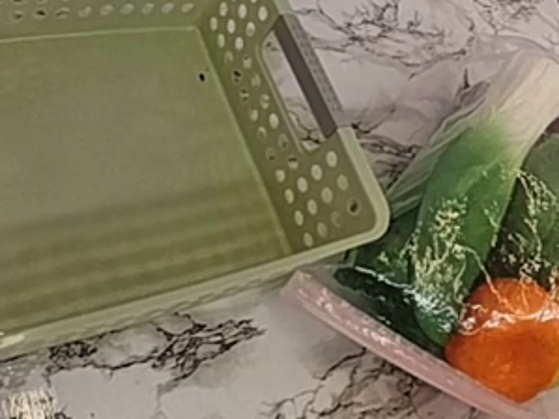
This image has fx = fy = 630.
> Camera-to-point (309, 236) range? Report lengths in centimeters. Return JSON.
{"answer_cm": 37.9}
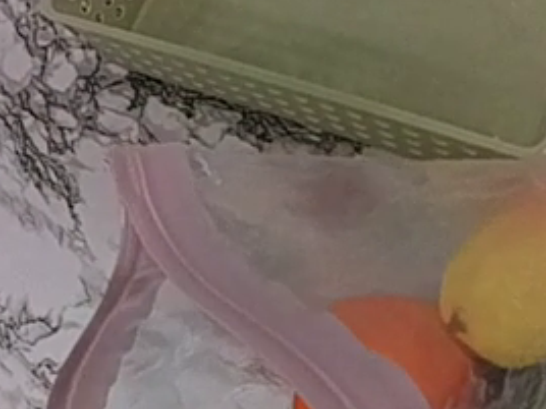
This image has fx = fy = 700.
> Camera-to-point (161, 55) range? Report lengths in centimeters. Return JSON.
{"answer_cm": 36.2}
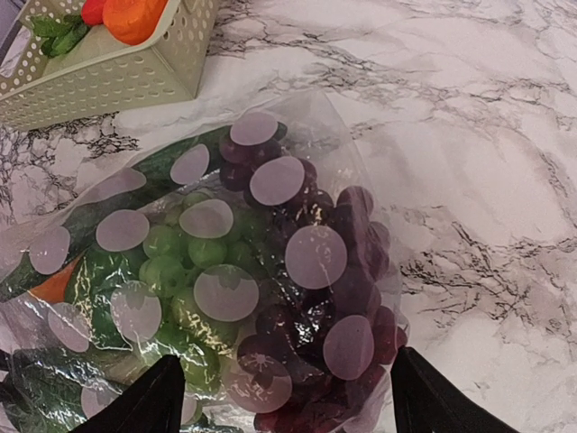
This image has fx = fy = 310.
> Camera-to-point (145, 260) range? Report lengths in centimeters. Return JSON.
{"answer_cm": 16.1}
